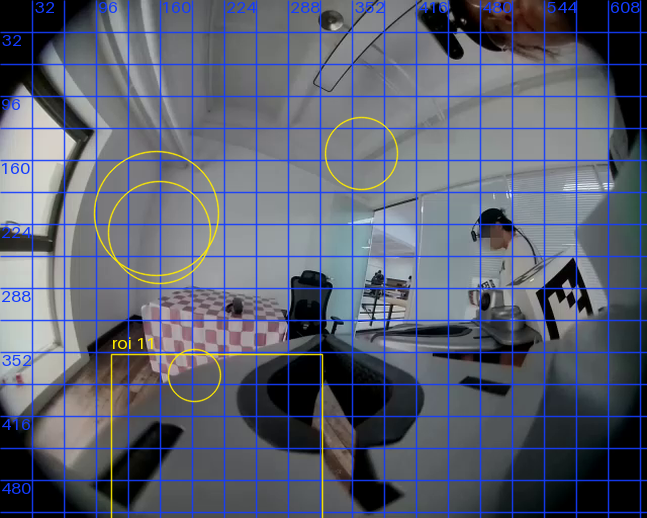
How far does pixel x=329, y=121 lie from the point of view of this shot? 6.7 ft
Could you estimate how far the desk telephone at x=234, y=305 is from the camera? 2.7 ft
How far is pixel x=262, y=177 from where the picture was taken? 5.9 ft
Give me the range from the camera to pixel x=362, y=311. 9.8 ft
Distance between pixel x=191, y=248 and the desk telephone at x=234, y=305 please 4.0 ft
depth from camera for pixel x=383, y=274 10.6 ft
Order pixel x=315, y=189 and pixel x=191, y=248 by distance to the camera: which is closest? pixel x=191, y=248
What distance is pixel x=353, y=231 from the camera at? 8.0 ft
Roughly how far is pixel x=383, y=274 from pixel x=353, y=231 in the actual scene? 4.6 ft
